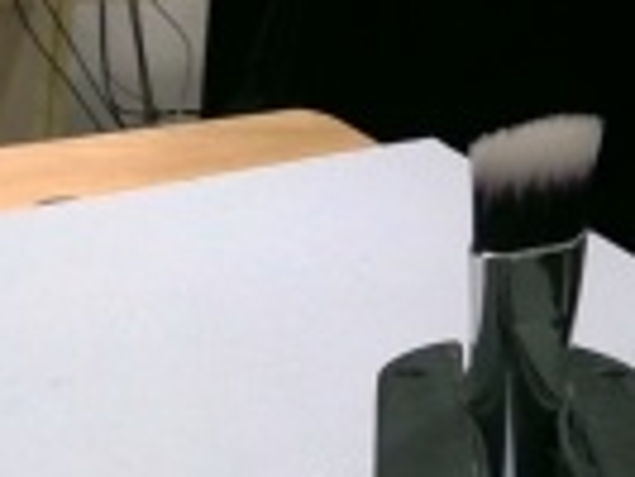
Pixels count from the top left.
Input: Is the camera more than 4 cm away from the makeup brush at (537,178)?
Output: Yes.
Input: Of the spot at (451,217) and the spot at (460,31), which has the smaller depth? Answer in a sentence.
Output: The nearer to the camera, of the spot at (451,217) and the spot at (460,31), is the spot at (451,217).
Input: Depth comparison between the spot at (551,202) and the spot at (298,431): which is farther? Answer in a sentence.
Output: Depth comparison of the spot at (551,202) and the spot at (298,431): the farther is the spot at (298,431).
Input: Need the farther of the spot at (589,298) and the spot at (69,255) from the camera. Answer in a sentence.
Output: In terms of distance to the camera, between the spot at (589,298) and the spot at (69,255) the larger belongs to the spot at (589,298).
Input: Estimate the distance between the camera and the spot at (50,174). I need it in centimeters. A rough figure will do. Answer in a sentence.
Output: From the lens, the spot at (50,174) is about 57 cm away.
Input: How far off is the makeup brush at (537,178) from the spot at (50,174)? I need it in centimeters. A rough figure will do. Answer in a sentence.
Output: The segment joining the spot at (50,174) and the makeup brush at (537,178) has a length of 51 cm.
